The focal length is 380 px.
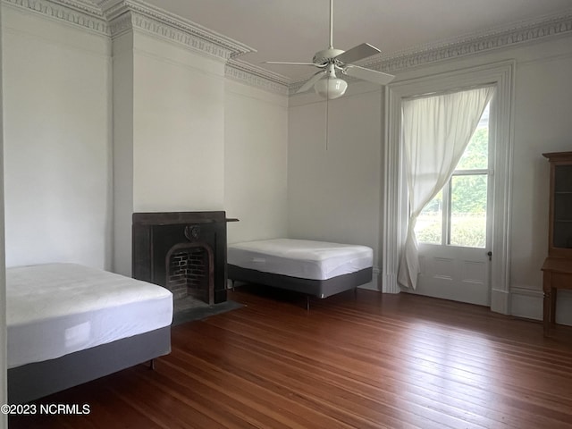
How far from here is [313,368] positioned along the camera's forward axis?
2947 mm

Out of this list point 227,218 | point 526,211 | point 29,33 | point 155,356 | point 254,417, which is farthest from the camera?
point 227,218

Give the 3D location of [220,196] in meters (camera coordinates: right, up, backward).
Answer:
(-0.82, 0.23, -4.78)

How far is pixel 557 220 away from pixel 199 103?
13.2 feet

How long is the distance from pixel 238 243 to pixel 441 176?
111 inches

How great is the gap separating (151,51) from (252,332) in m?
3.05

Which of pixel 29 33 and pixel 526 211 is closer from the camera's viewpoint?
pixel 29 33

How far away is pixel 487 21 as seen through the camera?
157 inches

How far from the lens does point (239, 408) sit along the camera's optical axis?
2389 millimetres

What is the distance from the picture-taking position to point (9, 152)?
346cm

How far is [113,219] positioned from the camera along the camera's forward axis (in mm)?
4188

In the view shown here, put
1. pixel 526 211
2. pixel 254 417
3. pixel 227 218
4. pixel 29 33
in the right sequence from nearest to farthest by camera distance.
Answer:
pixel 254 417 → pixel 29 33 → pixel 526 211 → pixel 227 218

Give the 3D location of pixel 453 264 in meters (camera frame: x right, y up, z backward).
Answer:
(2.09, -0.62, -4.80)

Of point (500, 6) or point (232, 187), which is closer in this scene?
point (500, 6)

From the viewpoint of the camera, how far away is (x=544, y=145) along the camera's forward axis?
407 cm

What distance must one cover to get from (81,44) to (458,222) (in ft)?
15.3

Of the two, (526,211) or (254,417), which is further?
(526,211)

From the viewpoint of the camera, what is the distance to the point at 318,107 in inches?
232

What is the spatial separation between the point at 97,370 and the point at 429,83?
463cm

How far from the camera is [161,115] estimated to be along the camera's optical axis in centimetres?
413

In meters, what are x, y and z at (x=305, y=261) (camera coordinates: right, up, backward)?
(0.22, -0.54, -4.43)

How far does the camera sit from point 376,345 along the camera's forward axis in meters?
3.43

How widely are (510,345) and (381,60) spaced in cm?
364
